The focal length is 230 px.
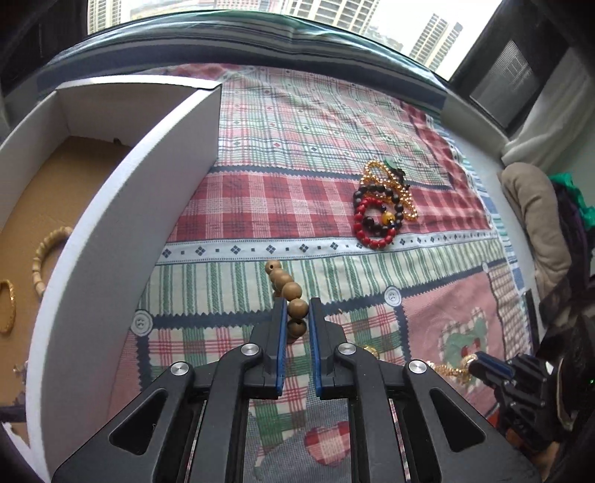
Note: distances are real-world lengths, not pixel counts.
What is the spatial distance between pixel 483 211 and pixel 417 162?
211mm

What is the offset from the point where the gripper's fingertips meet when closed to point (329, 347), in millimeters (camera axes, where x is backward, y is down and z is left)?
(47, 5, -14)

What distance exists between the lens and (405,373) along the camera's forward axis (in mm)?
67

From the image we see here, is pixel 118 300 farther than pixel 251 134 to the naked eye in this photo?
No

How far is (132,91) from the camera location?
0.151 meters

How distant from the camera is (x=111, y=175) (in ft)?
0.319

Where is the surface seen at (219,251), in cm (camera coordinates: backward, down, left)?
(-19.5, 0.5, 6.7)

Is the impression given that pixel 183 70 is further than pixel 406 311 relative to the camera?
Yes

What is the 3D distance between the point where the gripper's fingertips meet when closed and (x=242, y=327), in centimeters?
6.8

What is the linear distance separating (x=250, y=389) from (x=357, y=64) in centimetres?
61.6

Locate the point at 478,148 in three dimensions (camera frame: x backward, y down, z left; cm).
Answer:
(-62.2, -38.1, -71.1)

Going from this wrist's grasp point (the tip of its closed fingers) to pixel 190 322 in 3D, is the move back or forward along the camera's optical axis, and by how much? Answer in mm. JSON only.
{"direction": "forward", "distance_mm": 31}

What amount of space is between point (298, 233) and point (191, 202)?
11.3 centimetres

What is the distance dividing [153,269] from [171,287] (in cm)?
2.4

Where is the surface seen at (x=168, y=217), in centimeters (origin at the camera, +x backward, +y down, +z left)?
(-17.6, -2.5, 11.0)

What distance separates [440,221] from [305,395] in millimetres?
305

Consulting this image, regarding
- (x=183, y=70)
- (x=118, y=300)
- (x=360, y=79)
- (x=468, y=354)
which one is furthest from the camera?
(x=360, y=79)

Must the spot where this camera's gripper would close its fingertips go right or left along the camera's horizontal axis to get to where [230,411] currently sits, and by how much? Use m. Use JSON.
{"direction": "left", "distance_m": 0.018}

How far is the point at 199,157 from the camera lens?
193 millimetres

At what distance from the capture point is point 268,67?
1.204 feet

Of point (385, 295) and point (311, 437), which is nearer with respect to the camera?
point (311, 437)

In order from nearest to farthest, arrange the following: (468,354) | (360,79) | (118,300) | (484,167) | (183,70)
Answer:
(118,300), (468,354), (183,70), (360,79), (484,167)

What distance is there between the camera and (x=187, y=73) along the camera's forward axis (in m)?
0.312

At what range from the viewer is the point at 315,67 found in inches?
15.90

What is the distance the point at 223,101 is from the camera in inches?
11.89

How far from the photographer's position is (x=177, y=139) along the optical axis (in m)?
0.139

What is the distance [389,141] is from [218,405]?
0.420m
